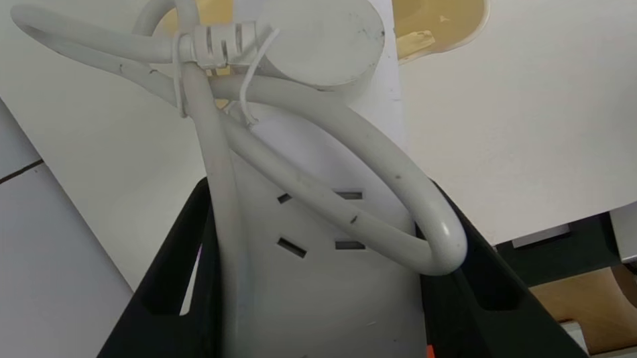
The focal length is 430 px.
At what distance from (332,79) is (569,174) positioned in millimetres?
260

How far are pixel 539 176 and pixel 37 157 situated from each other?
39.3cm

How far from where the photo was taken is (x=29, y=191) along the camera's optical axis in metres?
0.33

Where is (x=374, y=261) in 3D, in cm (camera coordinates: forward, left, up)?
(11.3, -1.4, -2.2)

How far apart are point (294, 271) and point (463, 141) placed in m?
0.23

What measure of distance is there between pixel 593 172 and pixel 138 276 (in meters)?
0.37

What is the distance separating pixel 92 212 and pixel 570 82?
37.6 cm

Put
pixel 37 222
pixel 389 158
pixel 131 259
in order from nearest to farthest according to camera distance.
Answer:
1. pixel 389 158
2. pixel 37 222
3. pixel 131 259

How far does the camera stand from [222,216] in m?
0.10

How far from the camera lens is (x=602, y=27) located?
10.81 inches

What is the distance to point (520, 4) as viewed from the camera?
0.903 feet

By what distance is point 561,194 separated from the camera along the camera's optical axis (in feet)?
1.03

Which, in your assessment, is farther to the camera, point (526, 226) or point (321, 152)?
point (526, 226)

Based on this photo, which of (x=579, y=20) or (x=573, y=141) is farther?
(x=573, y=141)

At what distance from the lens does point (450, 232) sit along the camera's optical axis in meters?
0.09

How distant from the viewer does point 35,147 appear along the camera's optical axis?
0.35 metres

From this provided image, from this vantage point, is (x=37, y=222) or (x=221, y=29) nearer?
(x=221, y=29)

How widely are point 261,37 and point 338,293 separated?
6.8 cm

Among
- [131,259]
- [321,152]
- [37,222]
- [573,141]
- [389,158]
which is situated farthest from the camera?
[131,259]

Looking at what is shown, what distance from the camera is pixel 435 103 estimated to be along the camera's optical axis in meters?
0.30

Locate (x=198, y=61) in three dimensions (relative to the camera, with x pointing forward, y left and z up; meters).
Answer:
(0.110, 0.031, 0.030)

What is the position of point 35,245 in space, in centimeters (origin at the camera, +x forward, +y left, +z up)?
(31.3, 21.9, -5.1)

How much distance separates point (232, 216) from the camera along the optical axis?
0.336 feet
